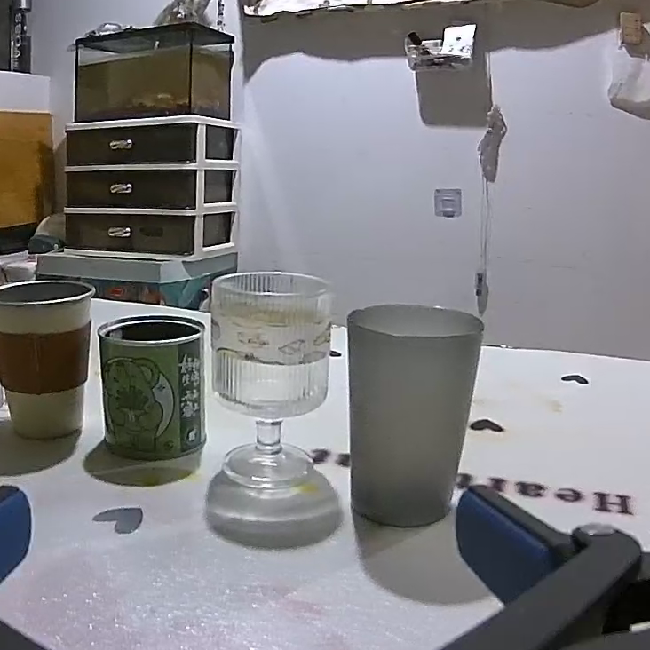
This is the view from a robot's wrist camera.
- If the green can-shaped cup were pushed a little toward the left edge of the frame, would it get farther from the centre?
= yes
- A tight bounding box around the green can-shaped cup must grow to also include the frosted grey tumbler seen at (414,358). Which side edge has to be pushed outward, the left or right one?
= right
